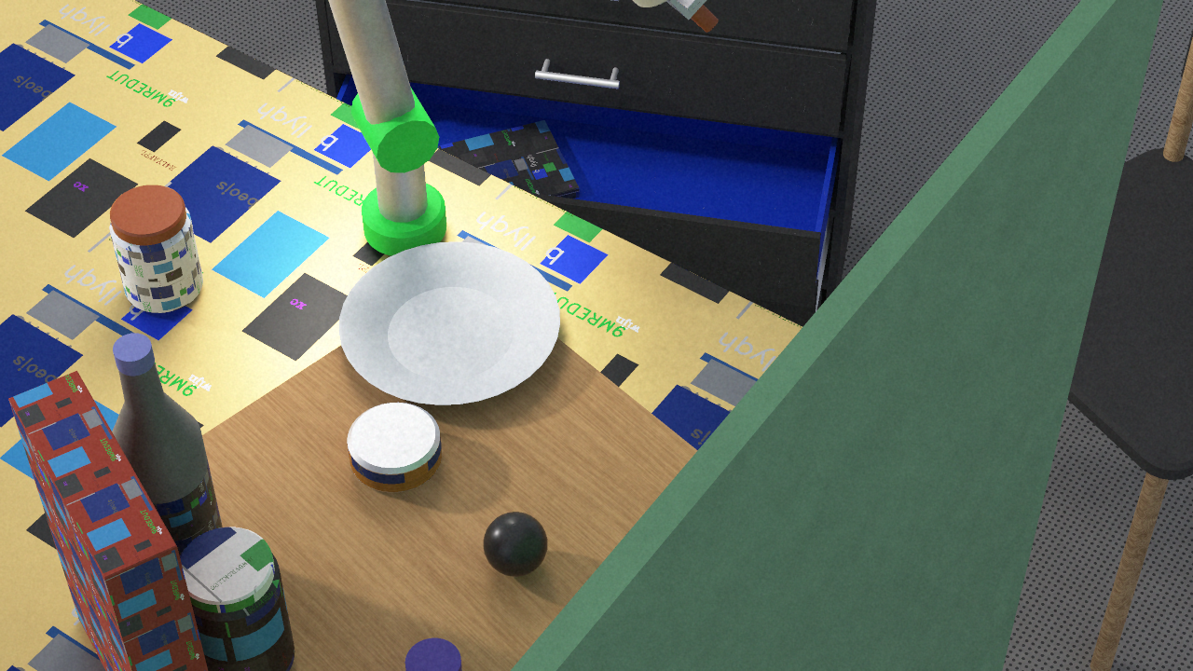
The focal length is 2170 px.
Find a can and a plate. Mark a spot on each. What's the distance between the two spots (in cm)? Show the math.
Can: at (394, 447), depth ≈ 196.9 cm
Plate: at (449, 323), depth ≈ 211.3 cm
Offset in the image plane ≈ 12.0 cm
Depth offset = 211.3 - 196.9 = 14.4 cm
Total distance = sqrt(offset in the image plane^2 + depth offset^2) = sqrt(12.0^2 + 14.4^2) = 18.7 cm
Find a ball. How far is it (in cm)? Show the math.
Location: (515, 543)
Opposite edges: (500, 515), (529, 572)
Apparent size = sqrt((529 - 500)^2 + (572 - 515)^2) = 64 px
Real size ≈ 5.6 cm
Depth = focal length * real size / apparent size = 2170 * 5.6 / 64 = 189.9 cm
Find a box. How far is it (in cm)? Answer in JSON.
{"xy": [107, 534], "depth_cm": 158.0}
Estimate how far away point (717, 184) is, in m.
3.135
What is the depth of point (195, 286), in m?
2.127
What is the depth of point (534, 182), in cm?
311.4
